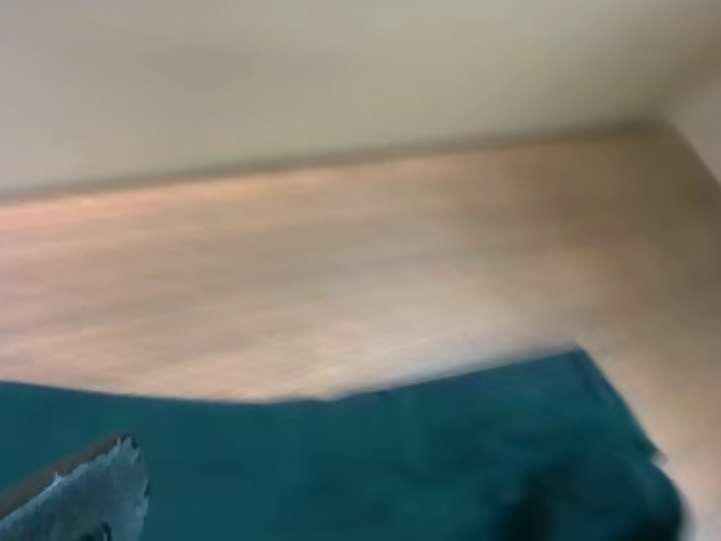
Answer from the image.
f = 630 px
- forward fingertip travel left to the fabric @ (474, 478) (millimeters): 245
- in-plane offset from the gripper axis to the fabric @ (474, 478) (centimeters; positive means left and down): -1.6, 26.5
